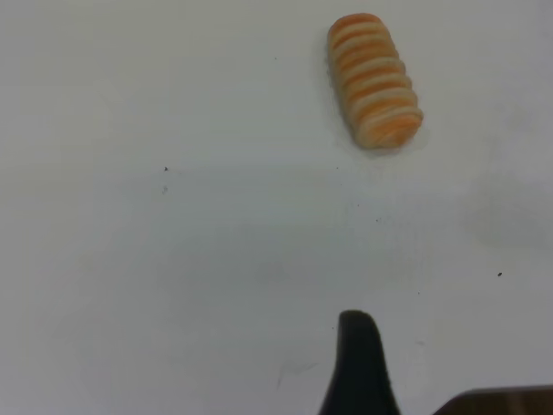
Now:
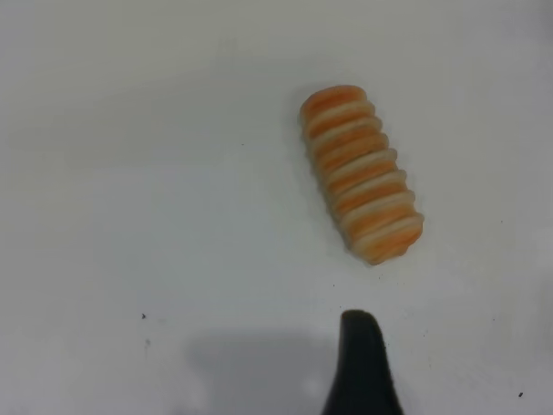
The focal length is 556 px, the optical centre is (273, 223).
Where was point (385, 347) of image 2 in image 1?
[377, 221]
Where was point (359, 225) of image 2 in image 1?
[366, 109]
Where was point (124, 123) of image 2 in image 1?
[178, 31]
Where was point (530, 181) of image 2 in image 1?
[521, 114]
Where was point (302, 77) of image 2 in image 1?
[333, 18]
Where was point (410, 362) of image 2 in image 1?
[398, 235]
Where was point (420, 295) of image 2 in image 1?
[413, 186]
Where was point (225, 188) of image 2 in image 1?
[254, 86]
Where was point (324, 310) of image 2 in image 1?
[326, 186]
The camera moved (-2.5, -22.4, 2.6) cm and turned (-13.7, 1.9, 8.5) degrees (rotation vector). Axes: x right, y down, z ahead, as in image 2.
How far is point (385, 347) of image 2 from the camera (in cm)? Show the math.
In image 1: (377, 221)
Lens distortion: small
With the camera's turn undone = (377, 221) rotated by (13.7, -1.9, -8.5) degrees = (350, 72)
Disparity in y = 72 - 347 = -275 px
Pixels from centre = 72 - 223 = -151 px
Depth = (focal length × move down - pixels from centre × move ahead) / disparity = (556 × (-22.4) - (-151) × 2.6) / (-275) = (-12454.4 - (-392.6)) / (-275) = -12061.8 / (-275) = 43.9 cm
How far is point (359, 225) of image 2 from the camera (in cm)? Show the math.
In image 1: (366, 109)
Lens distortion: small
With the camera's turn undone = (366, 109) rotated by (13.7, -1.9, -8.5) degrees = (325, -51)
Disparity in y = -51 - 225 = -276 px
Pixels from centre = -51 - 223 = -274 px
Depth = (focal length × move down - pixels from centre × move ahead) / disparity = (556 × (-22.4) - (-274) × 2.6) / (-276) = (-12454.4 - (-712.4)) / (-276) = -11742 / (-276) = 42.5 cm
